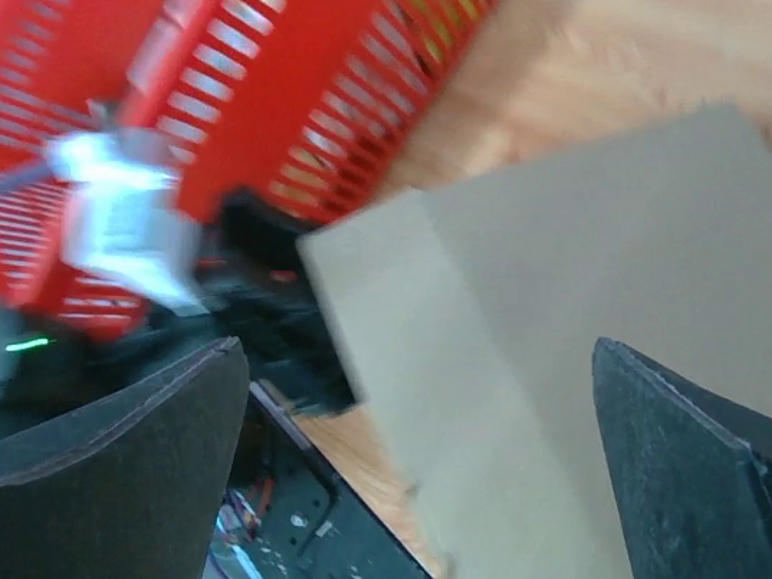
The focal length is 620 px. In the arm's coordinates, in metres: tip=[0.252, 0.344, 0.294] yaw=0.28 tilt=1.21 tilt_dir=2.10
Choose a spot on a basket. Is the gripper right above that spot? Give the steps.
Basket: at (270, 45)
Going straight down, the gripper lands at: (568, 384)
Error right in the image ≈ -0.166 m
Error up in the image ≈ 0.210 m
Image right, in the arm's axes = (cos(yaw), sin(yaw)) = (cos(0.28), sin(0.28)) = (0.961, 0.276)
Image up, in the arm's axes = (-sin(yaw), cos(yaw)) = (-0.276, 0.961)
Move = error right × image right + error up × image up = -0.166 × (0.961, 0.276) + 0.210 × (-0.276, 0.961) = (-0.217, 0.156) m
Goal = tip + move = (0.252, 0.344) + (-0.217, 0.156) = (0.035, 0.500) m
Length of the move = √((-0.217)² + 0.156²) = 0.267 m
Lined up (within 0.02 m)? 0.267 ≥ 0.02, so no
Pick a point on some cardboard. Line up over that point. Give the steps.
Cardboard: at (610, 237)
Going straight down, the gripper lands at: (568, 384)
Error right in the image ≈ 0.009 m
Error up in the image ≈ 0.070 m
Image right, in the arm's axes = (cos(yaw), sin(yaw)) = (cos(0.28), sin(0.28)) = (0.961, 0.276)
Image up, in the arm's axes = (-sin(yaw), cos(yaw)) = (-0.276, 0.961)
Move = error right × image right + error up × image up = 0.009 × (0.961, 0.276) + 0.070 × (-0.276, 0.961) = (-0.011, 0.070) m
Goal = tip + move = (0.252, 0.344) + (-0.011, 0.070) = (0.241, 0.414) m
Length of the move = √((-0.011)² + 0.070²) = 0.071 m
Already lined up (within 0.02 m)? 0.071 ≥ 0.02, so no
